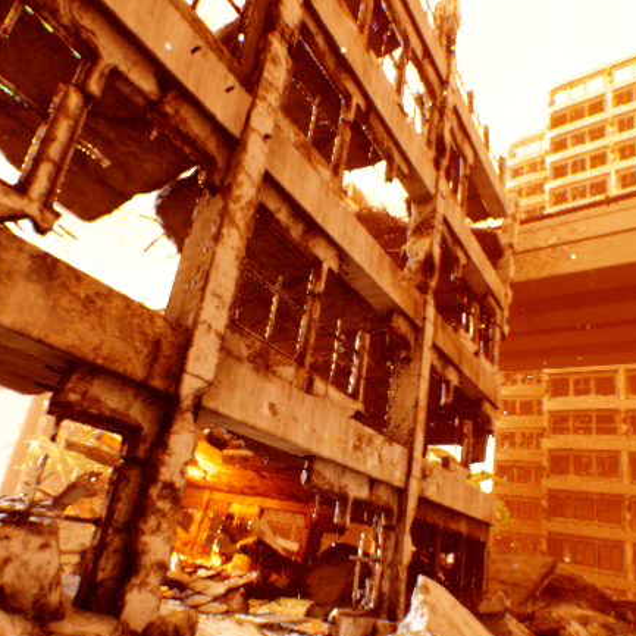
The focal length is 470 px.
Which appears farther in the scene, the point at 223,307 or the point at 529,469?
the point at 529,469

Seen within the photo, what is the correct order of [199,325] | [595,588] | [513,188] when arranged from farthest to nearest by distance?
[513,188]
[595,588]
[199,325]

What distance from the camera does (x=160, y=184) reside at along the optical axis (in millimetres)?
6813

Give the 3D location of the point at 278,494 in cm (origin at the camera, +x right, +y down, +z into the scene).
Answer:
(-131, 577, 1458)

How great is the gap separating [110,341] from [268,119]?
11.3 ft

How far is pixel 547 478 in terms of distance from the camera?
3454 cm

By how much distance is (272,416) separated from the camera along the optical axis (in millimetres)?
5325

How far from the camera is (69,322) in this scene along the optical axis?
3.58 meters

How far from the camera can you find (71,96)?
406cm

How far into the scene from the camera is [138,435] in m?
4.03

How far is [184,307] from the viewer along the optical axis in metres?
4.76

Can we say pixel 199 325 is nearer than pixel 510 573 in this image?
Yes

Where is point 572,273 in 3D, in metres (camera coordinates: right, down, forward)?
(11.65, -1.83, 22.85)

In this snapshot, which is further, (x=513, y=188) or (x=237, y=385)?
(x=513, y=188)

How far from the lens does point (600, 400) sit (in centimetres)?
3506

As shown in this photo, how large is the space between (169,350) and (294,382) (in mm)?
2033

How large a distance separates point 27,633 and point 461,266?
437 inches

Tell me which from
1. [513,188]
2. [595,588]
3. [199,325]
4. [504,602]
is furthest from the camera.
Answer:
[513,188]

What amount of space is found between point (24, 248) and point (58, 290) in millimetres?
358

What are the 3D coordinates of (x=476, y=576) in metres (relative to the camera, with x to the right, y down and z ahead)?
(3.73, 6.15, 10.64)

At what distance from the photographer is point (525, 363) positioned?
107 ft

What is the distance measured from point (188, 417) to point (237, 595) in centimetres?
661

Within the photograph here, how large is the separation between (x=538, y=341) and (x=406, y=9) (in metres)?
23.5
